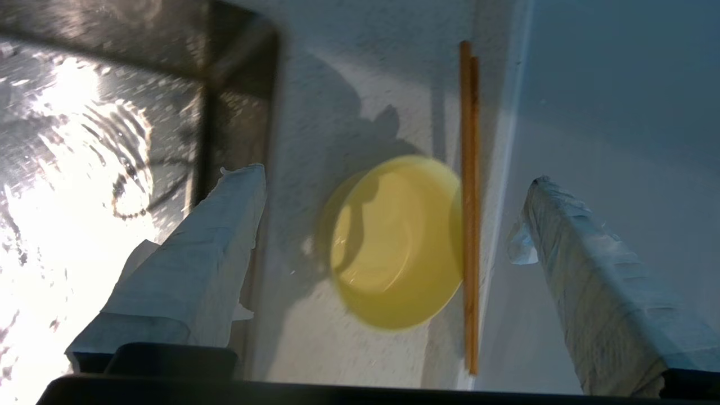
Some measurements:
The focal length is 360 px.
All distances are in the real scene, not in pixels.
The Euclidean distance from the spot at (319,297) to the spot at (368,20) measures 21.5 centimeters.
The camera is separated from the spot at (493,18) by 31.1 centimeters.
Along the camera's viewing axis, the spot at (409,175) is 29.5 centimeters out.
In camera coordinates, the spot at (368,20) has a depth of 26.8 centimeters.
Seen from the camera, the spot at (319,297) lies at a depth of 28.8 centimeters.
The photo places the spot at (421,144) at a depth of 30.9 centimeters.
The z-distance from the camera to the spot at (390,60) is 28.3 centimeters.
